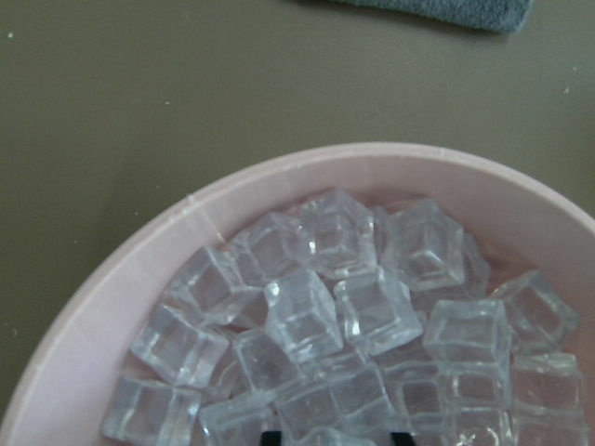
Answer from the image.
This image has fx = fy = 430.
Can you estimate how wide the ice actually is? Maybe 25 millimetres.
